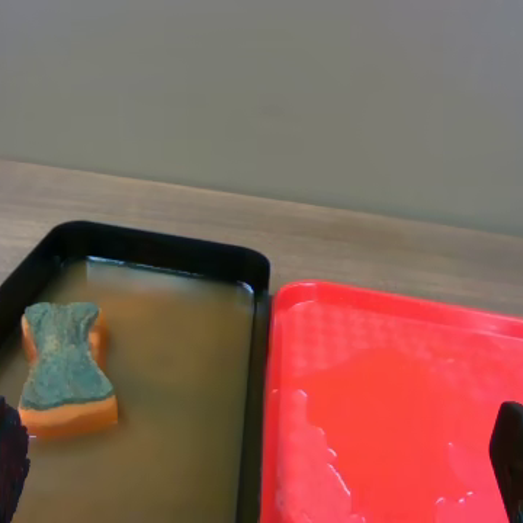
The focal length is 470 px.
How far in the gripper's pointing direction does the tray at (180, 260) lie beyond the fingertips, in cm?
31.0 cm
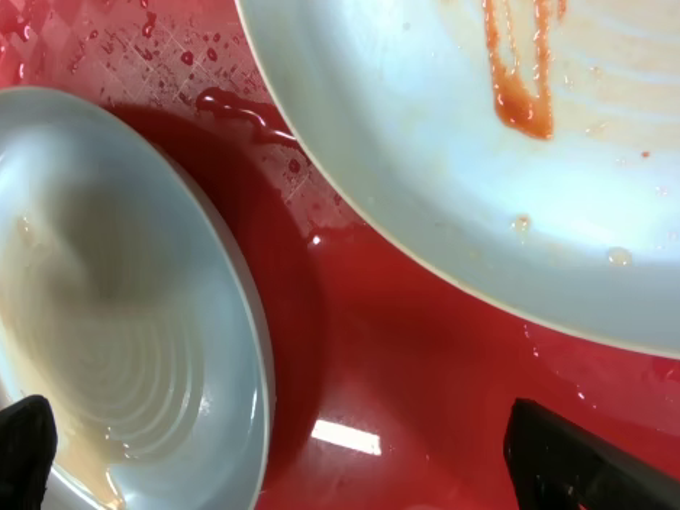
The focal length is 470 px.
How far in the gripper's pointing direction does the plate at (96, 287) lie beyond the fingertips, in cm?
8.7 cm
